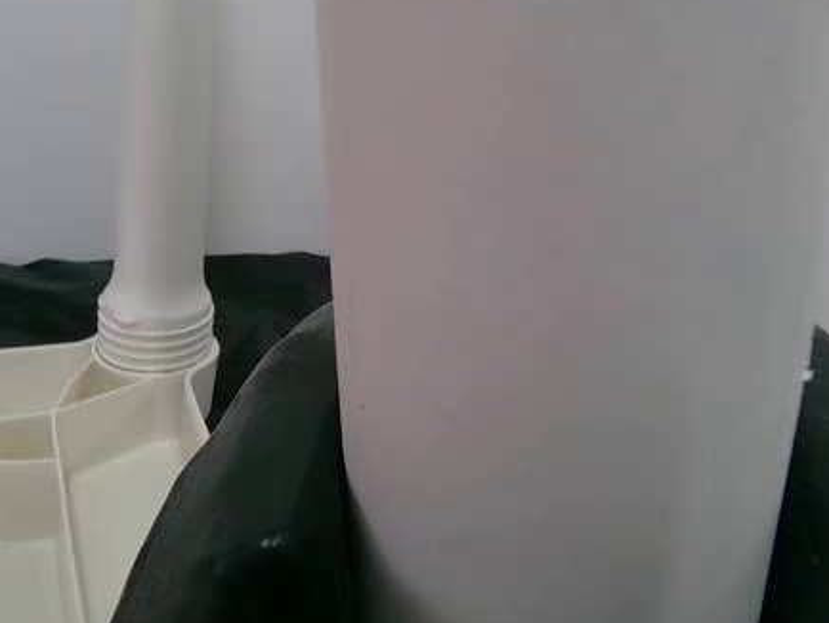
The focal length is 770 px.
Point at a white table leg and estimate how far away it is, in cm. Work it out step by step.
Position in the image: (591, 230)
Edge pixels: (335, 248), (816, 248)
Size in the image = 816 - 335 = 481 px
Physical size ≈ 3.5 cm
Distance = focal length * physical size / size in the image = 770 * 3.5 / 481 = 5.6 cm
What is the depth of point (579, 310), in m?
0.053
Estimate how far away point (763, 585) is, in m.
0.061
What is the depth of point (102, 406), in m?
0.385
